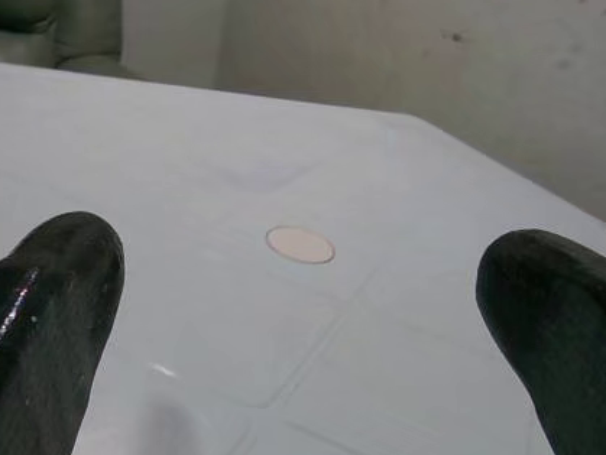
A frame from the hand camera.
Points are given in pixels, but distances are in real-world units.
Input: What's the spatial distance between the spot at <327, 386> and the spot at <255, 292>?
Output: 3.2 inches
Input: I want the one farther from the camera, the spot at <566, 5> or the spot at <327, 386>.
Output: The spot at <566, 5>
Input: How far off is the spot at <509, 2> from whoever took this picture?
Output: 35.0 inches
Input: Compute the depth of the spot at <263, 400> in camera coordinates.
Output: 10.8 inches
